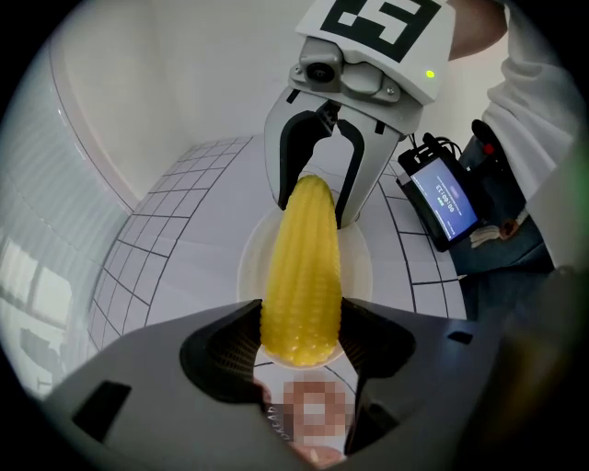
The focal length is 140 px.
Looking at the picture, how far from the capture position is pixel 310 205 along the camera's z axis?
106 mm

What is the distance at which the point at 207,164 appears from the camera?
278 millimetres

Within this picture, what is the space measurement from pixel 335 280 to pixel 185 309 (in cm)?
15.6

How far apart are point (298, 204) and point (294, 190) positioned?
24 millimetres

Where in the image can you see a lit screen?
(444, 198)

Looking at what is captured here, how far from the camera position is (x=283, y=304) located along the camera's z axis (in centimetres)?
7.0

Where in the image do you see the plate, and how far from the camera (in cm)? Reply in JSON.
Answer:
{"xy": [360, 266], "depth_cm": 13.2}

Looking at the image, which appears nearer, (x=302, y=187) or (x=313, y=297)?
(x=313, y=297)

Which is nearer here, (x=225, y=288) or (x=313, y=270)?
(x=313, y=270)

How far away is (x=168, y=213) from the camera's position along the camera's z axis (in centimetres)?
19.4

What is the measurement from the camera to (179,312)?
112 mm

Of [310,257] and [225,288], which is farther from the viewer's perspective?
[225,288]

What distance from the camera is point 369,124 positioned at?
0.07 meters

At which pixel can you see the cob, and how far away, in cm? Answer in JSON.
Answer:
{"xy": [300, 277], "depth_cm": 7.7}

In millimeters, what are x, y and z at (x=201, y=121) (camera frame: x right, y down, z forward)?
(-296, -350, 309)

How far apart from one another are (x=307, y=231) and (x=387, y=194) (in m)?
0.18

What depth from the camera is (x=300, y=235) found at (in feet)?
0.31

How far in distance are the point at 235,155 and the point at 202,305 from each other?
313 millimetres

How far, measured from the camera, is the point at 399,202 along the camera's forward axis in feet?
0.62

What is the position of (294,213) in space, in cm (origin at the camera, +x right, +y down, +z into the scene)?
(-0.2, -1.5, 10.4)
